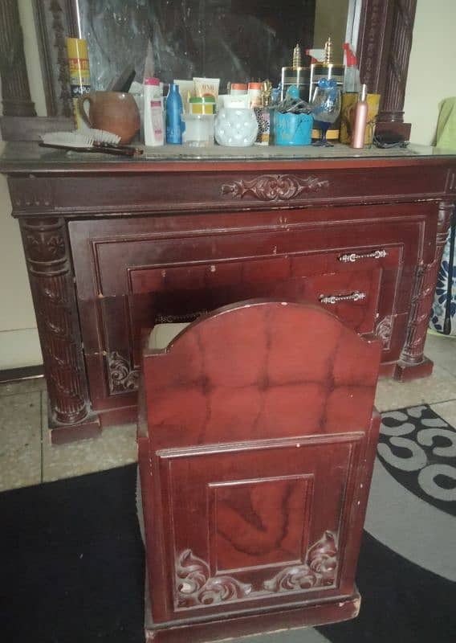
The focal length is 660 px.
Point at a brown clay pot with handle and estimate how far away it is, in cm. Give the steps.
Position in the image: (111, 113)
Endpoints: (79, 99), (139, 126)
Span in the image = sqrt((139 - 79)^2 + (126 - 99)^2) = 66 px
Actual span ≈ 15.8 cm
Distance = focal length * actual span / span in the image = 660 * 15.8 / 66 = 158.0 cm
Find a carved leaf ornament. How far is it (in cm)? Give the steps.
Position in the image: (234, 589)
Endpoints: (176, 587), (336, 565)
Span in the image = sqrt((336 - 176)^2 + (587 - 565)^2) = 162 px
Actual span ≈ 29.2 cm
Distance = focal length * actual span / span in the image = 660 * 29.2 / 162 = 119.0 cm
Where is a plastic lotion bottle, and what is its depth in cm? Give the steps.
Position in the image: (152, 112)
Endpoints: (152, 78), (154, 145)
Span in the image = sqrt((154 - 152)^2 + (145 - 78)^2) = 67 px
Actual span ≈ 16.2 cm
Distance = focal length * actual span / span in the image = 660 * 16.2 / 67 = 159.6 cm
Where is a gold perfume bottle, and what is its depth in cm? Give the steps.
Position in the image: (328, 74)
Endpoints: (327, 38), (328, 139)
Span in the image = sqrt((328 - 327)^2 + (139 - 38)^2) = 101 px
Actual span ≈ 27.6 cm
Distance = focal length * actual span / span in the image = 660 * 27.6 / 101 = 180.4 cm
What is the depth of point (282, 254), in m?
1.628
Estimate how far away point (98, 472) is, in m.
1.591
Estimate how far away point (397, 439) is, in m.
1.706
